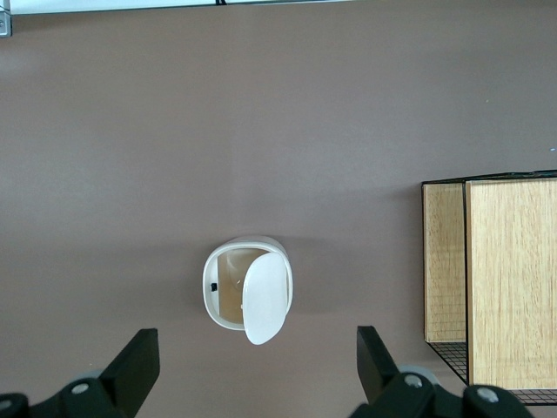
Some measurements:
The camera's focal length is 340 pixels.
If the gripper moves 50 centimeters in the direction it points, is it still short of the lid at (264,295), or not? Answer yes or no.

No

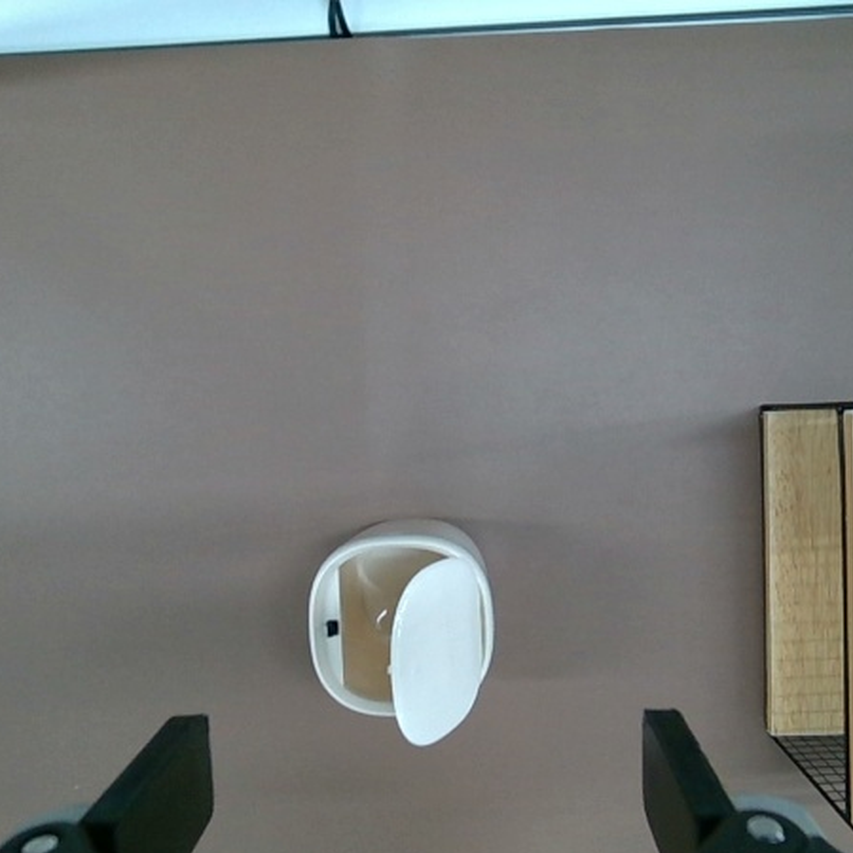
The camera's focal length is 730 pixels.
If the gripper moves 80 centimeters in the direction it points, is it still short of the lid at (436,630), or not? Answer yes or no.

No

